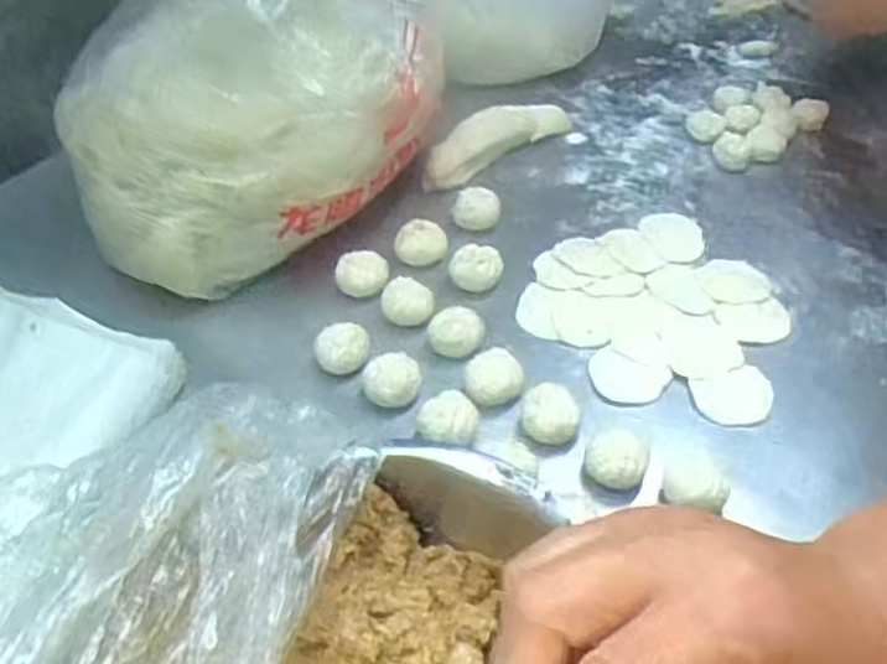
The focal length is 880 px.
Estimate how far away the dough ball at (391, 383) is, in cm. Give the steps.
Edge pixels: (360, 379), (422, 379)
Real size ≈ 4.5 cm
Size in pixels = 422 − 360 = 62 px
Distance from the camera = focal length × real size ÷ size in pixels = 880 × 4.5 ÷ 62 = 63.9 cm
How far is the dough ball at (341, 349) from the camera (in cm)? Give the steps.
Edge pixels: (313, 348), (370, 348)
Real size ≈ 4.4 cm
Size in pixels = 370 − 313 = 57 px
Distance from the camera = focal length × real size ÷ size in pixels = 880 × 4.4 ÷ 57 = 67.9 cm
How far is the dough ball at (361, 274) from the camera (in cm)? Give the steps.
Edge pixels: (334, 273), (389, 273)
Real size ≈ 4.6 cm
Size in pixels = 389 − 334 = 55 px
Distance from the camera = focal length × real size ÷ size in pixels = 880 × 4.6 ÷ 55 = 73.6 cm
